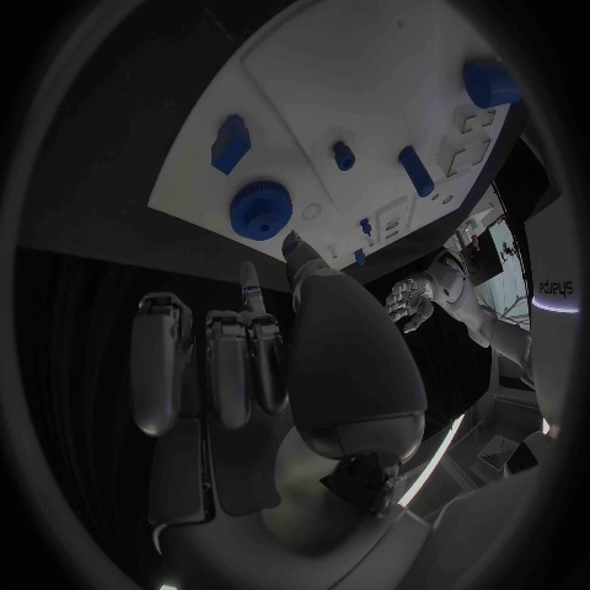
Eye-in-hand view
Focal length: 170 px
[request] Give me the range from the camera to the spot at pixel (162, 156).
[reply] It's about 7.7 cm away.
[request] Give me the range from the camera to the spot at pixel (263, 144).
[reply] It's about 9.5 cm away.
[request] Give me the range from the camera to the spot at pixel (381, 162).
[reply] It's about 11.4 cm away.
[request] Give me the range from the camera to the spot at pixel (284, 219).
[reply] It's about 15.1 cm away.
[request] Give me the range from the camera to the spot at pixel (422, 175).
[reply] It's about 9.5 cm away.
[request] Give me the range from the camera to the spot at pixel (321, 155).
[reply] It's about 10.0 cm away.
